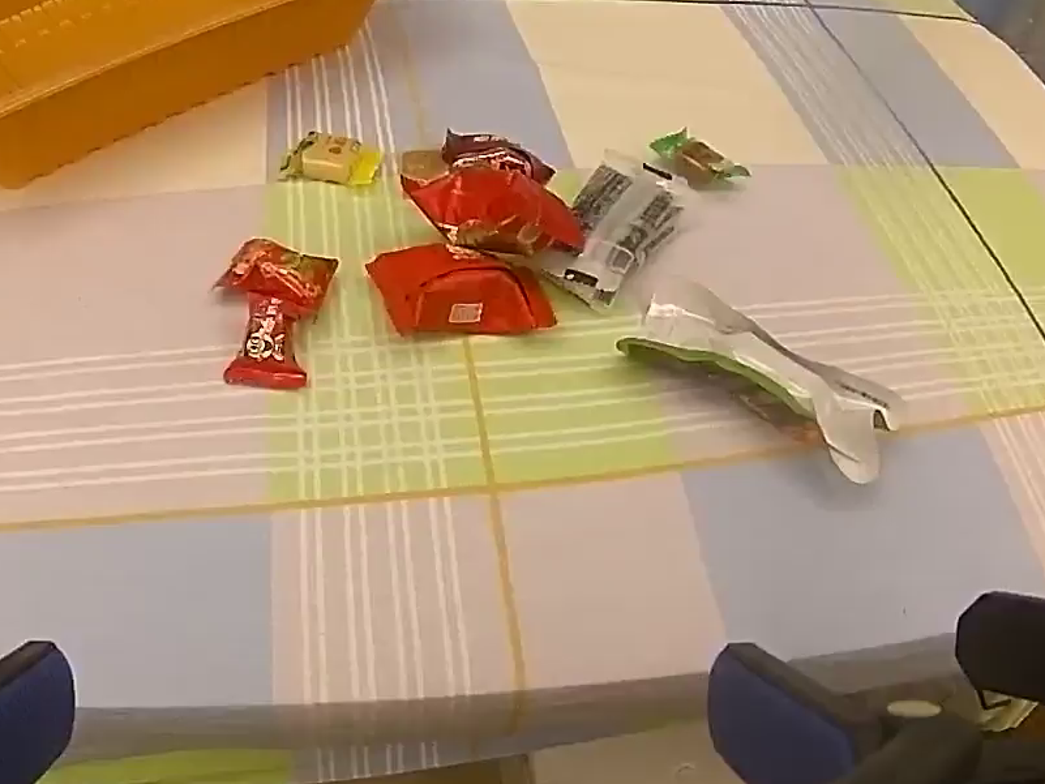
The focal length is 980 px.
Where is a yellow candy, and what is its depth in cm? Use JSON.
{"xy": [333, 161], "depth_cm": 43.3}
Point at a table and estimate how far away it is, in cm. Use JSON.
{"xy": [418, 582], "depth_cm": 31.8}
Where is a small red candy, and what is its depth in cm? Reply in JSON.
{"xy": [274, 328], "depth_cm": 36.1}
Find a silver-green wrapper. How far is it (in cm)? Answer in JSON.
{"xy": [770, 367], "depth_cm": 35.3}
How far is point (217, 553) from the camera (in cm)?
32.2
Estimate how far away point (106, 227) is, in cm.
41.9
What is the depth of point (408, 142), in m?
0.46
